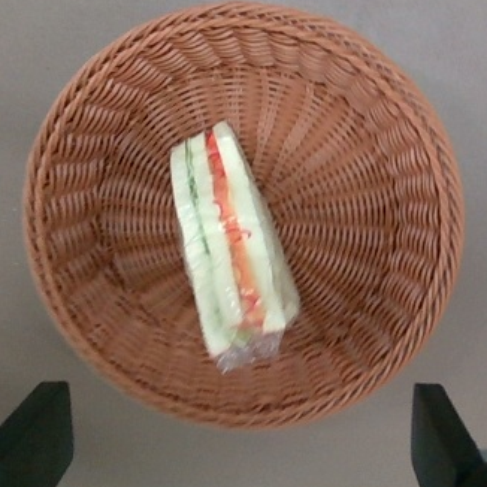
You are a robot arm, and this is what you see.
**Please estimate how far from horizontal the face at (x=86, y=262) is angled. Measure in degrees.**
roughly 57°

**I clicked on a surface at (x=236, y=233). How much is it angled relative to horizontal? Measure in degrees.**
roughly 41°

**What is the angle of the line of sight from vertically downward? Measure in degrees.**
roughly 17°

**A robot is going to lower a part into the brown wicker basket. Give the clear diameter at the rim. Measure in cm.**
roughly 27 cm

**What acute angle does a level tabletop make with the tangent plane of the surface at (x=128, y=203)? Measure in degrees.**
roughly 7°

